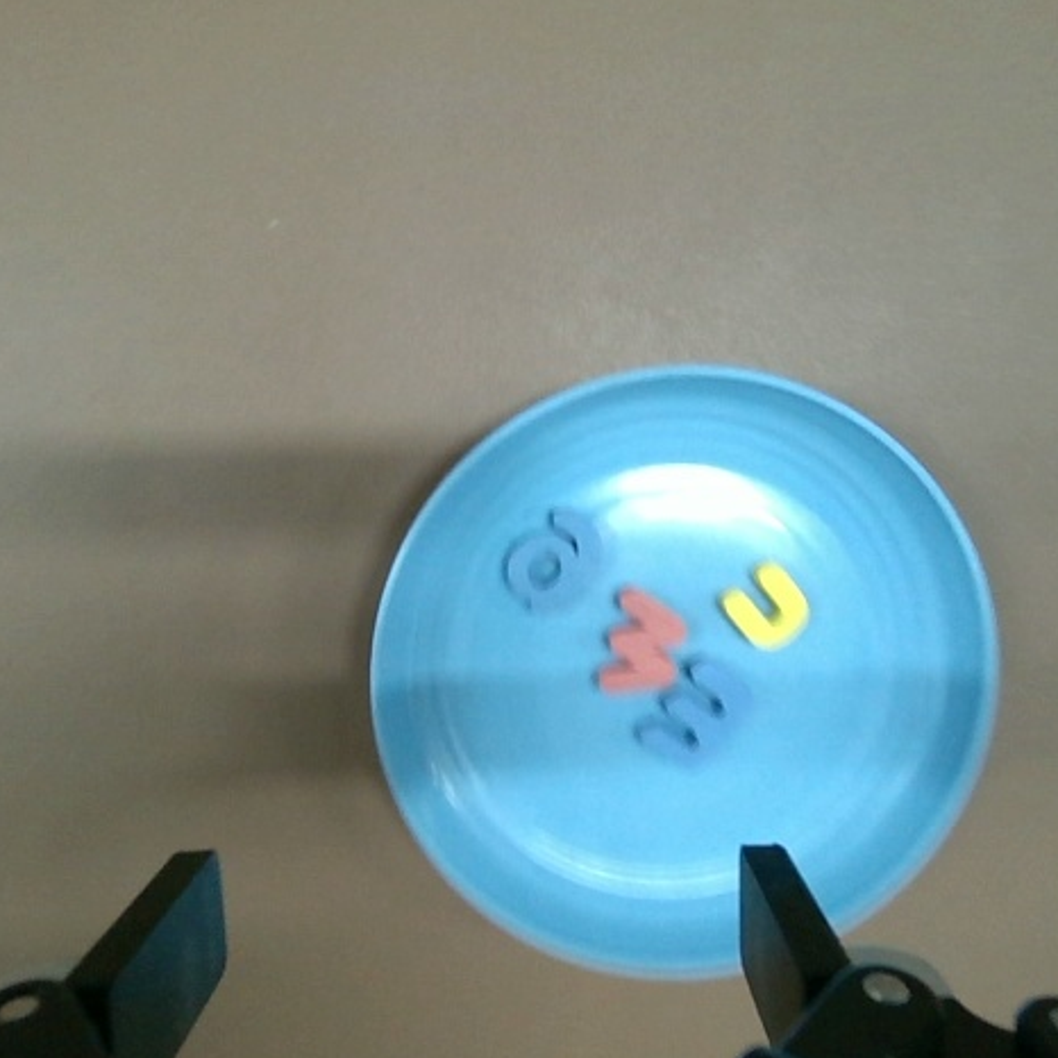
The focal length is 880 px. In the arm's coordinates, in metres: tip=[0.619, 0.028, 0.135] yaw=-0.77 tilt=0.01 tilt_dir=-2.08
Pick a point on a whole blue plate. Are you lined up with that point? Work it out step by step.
Whole blue plate: at (489, 739)
Spot straight below the gripper: (504, 672)
Error right in the image ≈ -0.005 m
Error up in the image ≈ -0.022 m
Image right, in the arm's axes = (cos(yaw), sin(yaw)) = (cos(-0.77), sin(-0.77)) = (0.718, -0.696)
Image up, in the arm's axes = (-sin(yaw), cos(yaw)) = (0.696, 0.718)
Move = error right · image right + error up · image up = -0.005 · (0.718, -0.696) + (-0.022) · (0.696, 0.718) = (-0.019, -0.012) m
Goal = tip + move = (0.619, 0.028) + (-0.019, -0.012) = (0.600, 0.016) m
Length of the move = √((-0.019)² + (-0.012)²) = 0.022 m
Lined up (within 0.02 m)? 0.022 ≥ 0.02, so no
